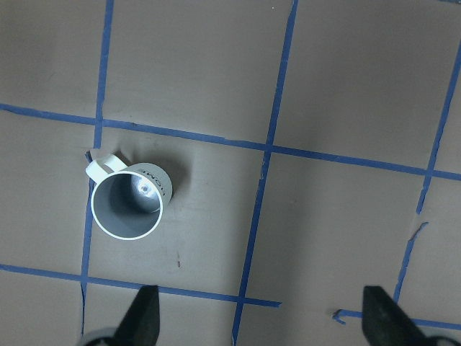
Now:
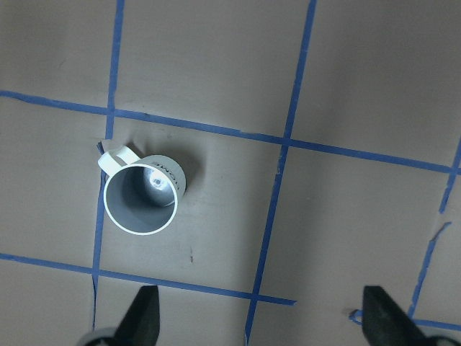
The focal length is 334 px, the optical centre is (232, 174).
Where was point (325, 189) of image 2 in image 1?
[306, 193]
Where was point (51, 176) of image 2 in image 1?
[40, 185]
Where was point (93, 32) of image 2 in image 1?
[81, 45]
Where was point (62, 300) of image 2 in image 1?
[51, 308]
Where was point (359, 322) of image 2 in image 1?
[344, 322]
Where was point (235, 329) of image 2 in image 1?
[223, 333]
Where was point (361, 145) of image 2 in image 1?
[340, 150]
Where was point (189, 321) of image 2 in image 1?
[178, 325]
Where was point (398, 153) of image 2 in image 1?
[375, 158]
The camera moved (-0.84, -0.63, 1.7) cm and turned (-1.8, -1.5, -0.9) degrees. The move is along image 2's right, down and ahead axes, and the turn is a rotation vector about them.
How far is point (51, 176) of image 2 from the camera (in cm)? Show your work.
Same point in image 1: (40, 185)
Lens distortion: small
Without the rotation = (40, 185) rotated by (1.8, 1.5, 0.9) degrees = (51, 172)
Disparity in y = 172 − 176 = -4 px, too small to triangulate
Estimated depth ≈ 46.8 cm
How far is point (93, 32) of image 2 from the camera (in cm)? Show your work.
Same point in image 1: (81, 45)
Lens distortion: small
Without the rotation = (81, 45) rotated by (1.8, 1.5, 0.9) degrees = (92, 32)
Disparity in x = 92 − 93 = -1 px, too small to triangulate
Estimated depth ≈ 42.5 cm
